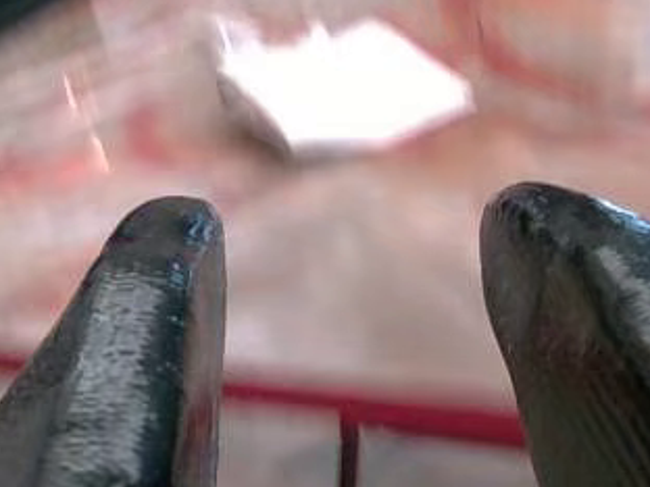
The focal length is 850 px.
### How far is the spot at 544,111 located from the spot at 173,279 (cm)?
35.8 centimeters

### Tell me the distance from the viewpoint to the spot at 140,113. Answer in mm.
489 millimeters

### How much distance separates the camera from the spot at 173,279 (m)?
0.070 meters

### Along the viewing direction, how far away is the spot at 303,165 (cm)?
38.7 centimeters

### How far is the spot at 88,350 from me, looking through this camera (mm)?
61 millimeters

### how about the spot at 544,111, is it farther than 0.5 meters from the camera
no

